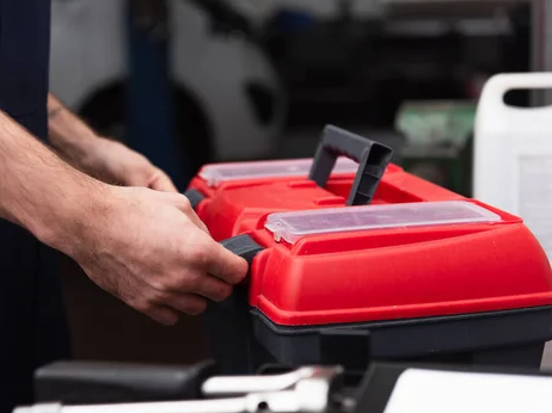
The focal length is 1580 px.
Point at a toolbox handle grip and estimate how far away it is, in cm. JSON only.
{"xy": [355, 152], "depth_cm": 107.4}
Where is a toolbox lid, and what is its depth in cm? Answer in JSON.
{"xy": [375, 217], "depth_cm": 97.0}
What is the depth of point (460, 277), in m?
0.935
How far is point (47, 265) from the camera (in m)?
1.197
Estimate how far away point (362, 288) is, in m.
0.926
